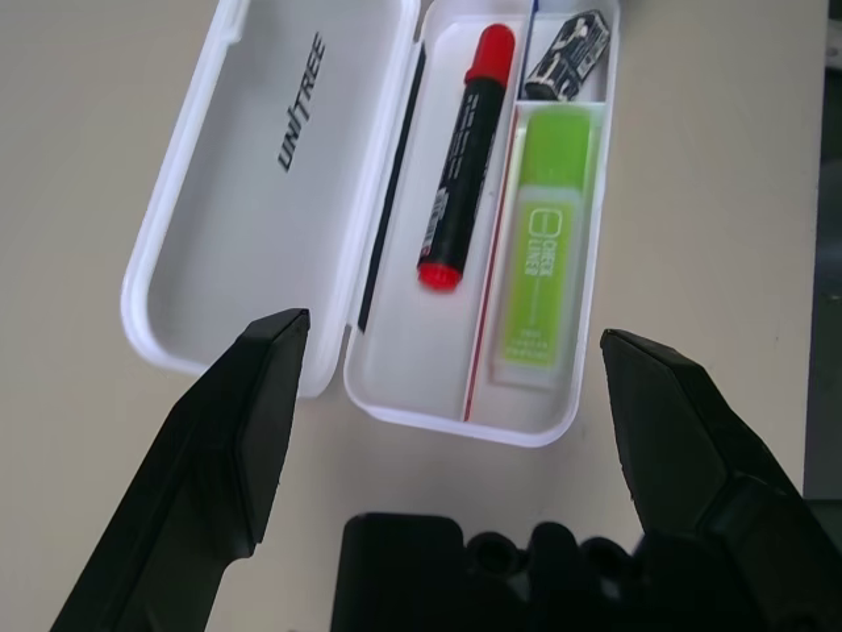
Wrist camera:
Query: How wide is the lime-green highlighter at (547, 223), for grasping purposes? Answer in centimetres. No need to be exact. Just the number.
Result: 3
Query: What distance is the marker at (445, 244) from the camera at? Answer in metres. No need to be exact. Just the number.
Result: 0.20
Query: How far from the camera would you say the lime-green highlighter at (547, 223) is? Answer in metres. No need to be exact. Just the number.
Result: 0.20
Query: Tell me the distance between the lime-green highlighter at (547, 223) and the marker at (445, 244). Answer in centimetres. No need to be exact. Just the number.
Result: 4
